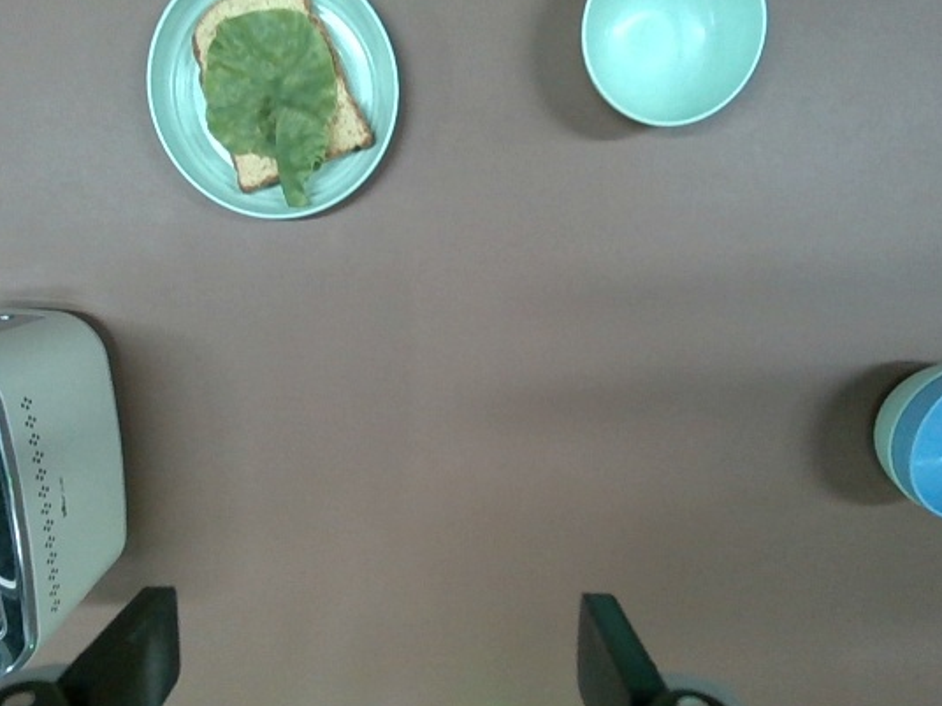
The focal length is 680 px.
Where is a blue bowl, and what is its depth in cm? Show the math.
Pixel: (930, 436)
Edge pixels: (927, 383), (927, 508)
Apparent size = 508 - 383 = 125 px
Physical size ≈ 10.5 cm
Distance = focal length * physical size / apparent size = 680 * 10.5 / 125 = 57.1 cm
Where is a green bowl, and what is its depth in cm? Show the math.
Pixel: (675, 13)
Edge pixels: (582, 35), (765, 35)
Apparent size = 765 - 582 = 183 px
Physical size ≈ 13.2 cm
Distance = focal length * physical size / apparent size = 680 * 13.2 / 183 = 49.0 cm
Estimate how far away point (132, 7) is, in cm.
54.2
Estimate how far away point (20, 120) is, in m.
0.56
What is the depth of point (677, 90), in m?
0.53
